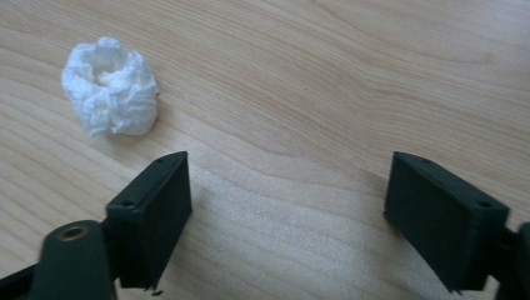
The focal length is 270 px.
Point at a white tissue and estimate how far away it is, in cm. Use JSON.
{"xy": [109, 84], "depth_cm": 10.5}
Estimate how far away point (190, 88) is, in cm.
13.1
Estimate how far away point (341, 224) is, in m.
0.104
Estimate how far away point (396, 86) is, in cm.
12.9
